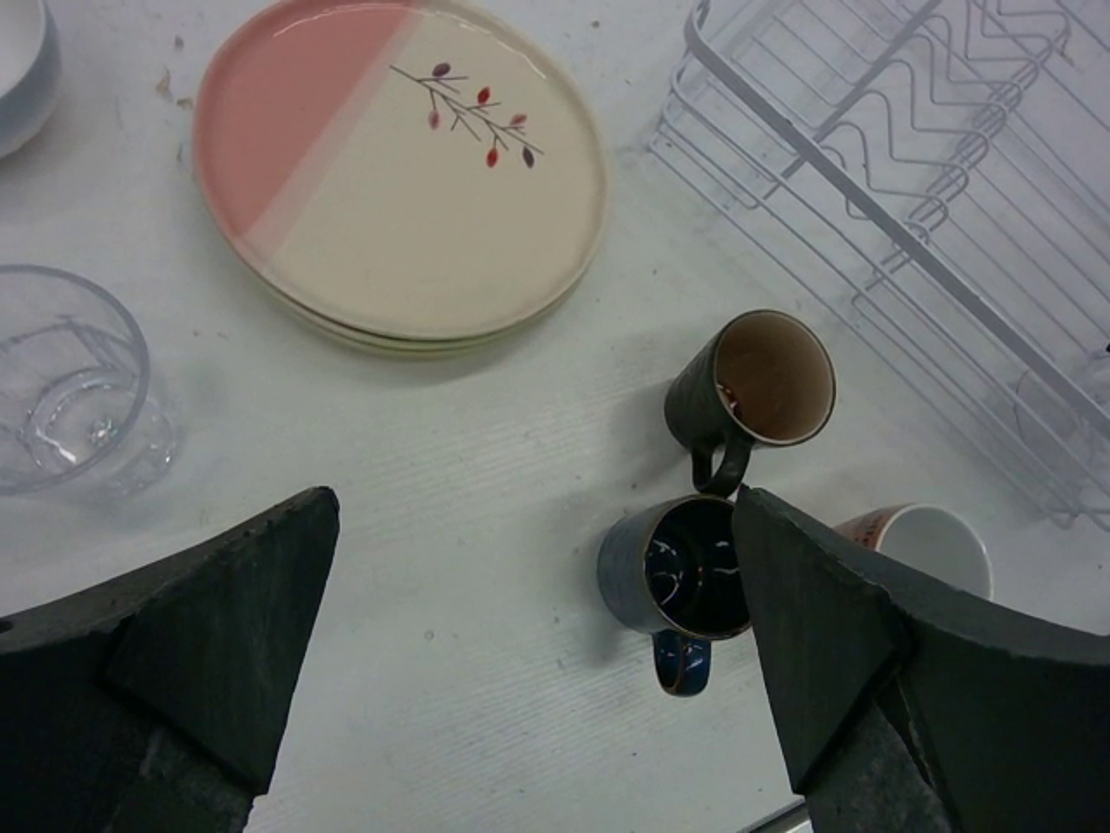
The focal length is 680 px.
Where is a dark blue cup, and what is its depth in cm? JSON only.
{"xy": [668, 568], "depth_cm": 34.0}
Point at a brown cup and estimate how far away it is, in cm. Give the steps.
Position in the image: (757, 386)
Endpoints: (680, 443), (821, 345)
Size in pixels = √((821 - 680)² + (443 - 345)²) = 172 px
Actual size ≈ 9.1 cm
Depth = focal length × actual size / size in pixels = 680 × 9.1 / 172 = 36.0 cm
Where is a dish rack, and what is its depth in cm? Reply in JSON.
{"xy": [920, 139], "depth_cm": 51.0}
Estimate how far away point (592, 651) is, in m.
0.349
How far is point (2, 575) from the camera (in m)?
0.288
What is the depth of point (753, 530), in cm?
13.3
